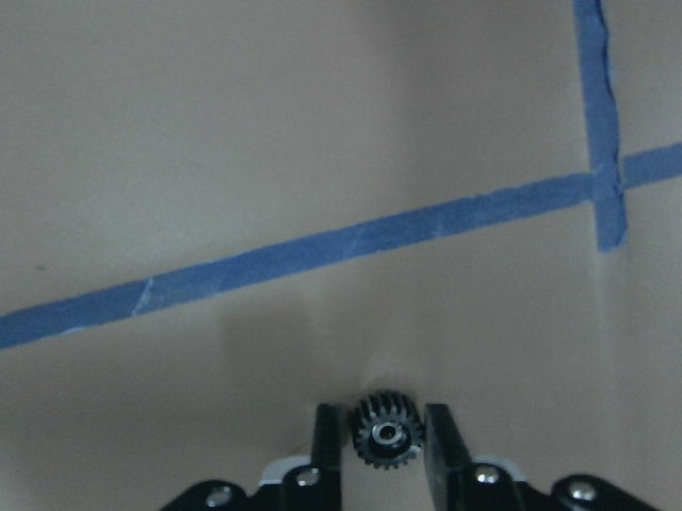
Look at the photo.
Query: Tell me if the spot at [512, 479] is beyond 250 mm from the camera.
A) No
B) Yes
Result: A
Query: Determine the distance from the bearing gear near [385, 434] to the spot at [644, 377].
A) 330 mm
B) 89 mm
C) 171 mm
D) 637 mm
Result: B
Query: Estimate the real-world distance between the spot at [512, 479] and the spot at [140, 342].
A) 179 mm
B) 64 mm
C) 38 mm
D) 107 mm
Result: D
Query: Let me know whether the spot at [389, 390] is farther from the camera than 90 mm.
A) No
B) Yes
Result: B
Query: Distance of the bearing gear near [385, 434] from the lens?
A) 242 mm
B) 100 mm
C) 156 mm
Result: C
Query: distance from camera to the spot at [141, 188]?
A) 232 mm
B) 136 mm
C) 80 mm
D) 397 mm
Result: B
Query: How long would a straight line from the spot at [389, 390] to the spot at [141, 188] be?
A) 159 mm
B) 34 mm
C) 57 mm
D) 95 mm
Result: D
